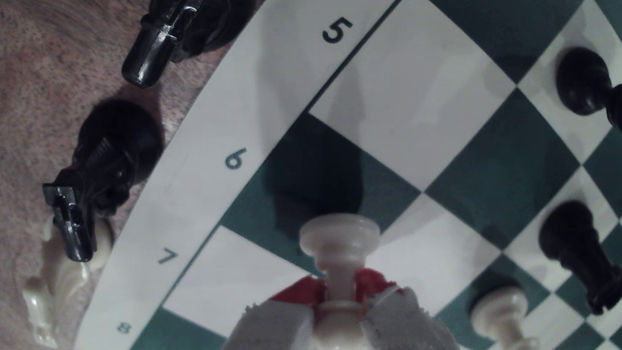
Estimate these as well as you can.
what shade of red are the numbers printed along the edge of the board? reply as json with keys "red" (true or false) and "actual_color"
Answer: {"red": false, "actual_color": "dark, nearly black"}
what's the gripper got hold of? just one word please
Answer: chessman
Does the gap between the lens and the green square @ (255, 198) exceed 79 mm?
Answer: yes
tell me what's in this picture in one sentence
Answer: a gripper with pale, red-edged fingers is holding a white chess piece over a green and white board, with other black and white pieces on the board and lying beside it.
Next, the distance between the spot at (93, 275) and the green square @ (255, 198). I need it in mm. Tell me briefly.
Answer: Roughly 60 mm.
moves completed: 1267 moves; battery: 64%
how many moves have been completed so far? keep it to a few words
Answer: 1267 moves
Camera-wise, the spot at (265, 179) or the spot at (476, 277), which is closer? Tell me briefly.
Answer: The spot at (265, 179), it seems.
